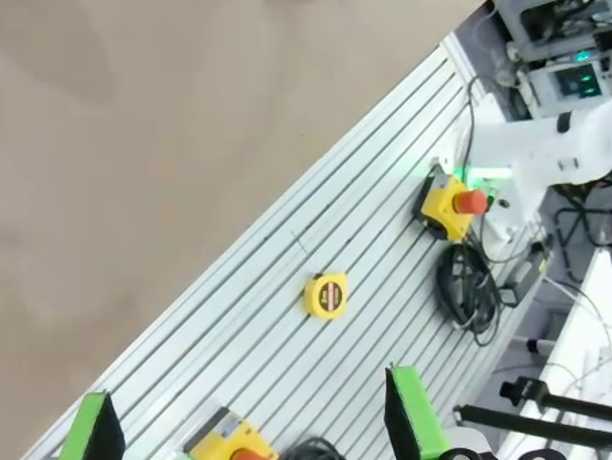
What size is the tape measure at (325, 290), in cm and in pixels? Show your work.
Real size ~ 5.6 cm
Edges: (325, 275), (325, 318)
Size in the image = 318 - 275 = 43 px
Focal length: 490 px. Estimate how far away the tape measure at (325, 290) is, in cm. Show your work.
Depth = focal length * real size / size in the image = 490 * 5.6 / 43 = 63.8 cm
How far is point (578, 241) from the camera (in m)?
2.621
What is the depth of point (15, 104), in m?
0.340
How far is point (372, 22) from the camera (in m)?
0.518
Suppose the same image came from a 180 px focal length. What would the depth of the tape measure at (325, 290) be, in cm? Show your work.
Depth = focal length * real size / size in the image = 180 * 5.6 / 43 = 23.4 cm
